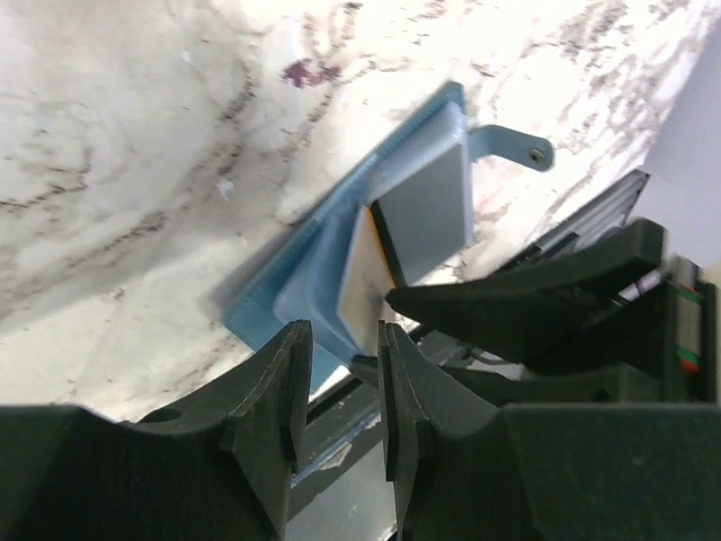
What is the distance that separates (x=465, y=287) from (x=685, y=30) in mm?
433

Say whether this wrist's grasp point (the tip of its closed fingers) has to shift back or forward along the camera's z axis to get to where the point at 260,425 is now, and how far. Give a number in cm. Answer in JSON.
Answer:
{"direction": "back", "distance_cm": 6.5}

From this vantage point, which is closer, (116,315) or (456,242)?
(116,315)

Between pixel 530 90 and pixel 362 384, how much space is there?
23.7cm

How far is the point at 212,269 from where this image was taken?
173mm

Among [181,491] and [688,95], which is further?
[688,95]

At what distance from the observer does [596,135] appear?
41.3 centimetres

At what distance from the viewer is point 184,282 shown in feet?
0.545

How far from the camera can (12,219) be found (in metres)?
0.115

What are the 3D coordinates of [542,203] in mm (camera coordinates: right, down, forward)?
(164, -67, 406)

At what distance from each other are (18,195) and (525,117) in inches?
10.94

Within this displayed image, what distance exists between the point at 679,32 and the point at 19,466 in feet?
1.854

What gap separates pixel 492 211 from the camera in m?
0.335

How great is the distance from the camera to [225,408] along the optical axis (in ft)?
0.251

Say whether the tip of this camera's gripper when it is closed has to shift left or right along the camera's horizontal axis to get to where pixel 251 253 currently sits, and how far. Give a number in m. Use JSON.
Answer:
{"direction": "left", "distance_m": 0.040}

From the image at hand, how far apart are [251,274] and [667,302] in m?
0.154

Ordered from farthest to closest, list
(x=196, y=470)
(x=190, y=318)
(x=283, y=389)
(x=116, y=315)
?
1. (x=190, y=318)
2. (x=116, y=315)
3. (x=283, y=389)
4. (x=196, y=470)

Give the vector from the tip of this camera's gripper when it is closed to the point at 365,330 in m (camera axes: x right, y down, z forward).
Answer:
(0.007, 0.006, 0.053)

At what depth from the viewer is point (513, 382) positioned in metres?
0.157

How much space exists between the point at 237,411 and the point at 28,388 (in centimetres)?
11.4

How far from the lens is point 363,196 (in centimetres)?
19.9

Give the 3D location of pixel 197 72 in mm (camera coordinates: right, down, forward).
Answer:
(-49, -60, 128)

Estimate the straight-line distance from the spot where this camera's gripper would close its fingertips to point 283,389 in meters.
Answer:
0.046

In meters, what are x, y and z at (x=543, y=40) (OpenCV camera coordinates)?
(0.104, -0.136, 0.253)

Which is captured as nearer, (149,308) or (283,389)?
(283,389)

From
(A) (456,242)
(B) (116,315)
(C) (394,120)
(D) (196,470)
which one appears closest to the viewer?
(D) (196,470)

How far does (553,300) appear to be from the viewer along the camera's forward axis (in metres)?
0.178
